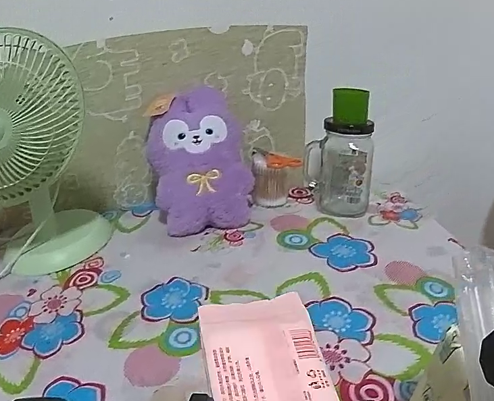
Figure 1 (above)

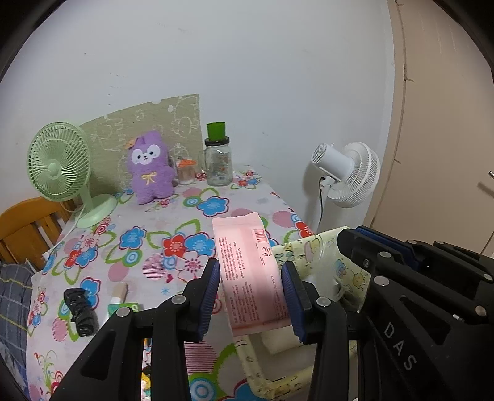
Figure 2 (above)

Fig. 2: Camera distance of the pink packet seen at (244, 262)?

approx. 12.4 cm

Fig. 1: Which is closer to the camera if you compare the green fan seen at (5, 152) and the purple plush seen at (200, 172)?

the green fan

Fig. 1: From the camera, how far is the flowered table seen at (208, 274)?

approx. 48.8 cm

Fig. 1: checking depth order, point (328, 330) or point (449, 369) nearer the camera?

point (449, 369)

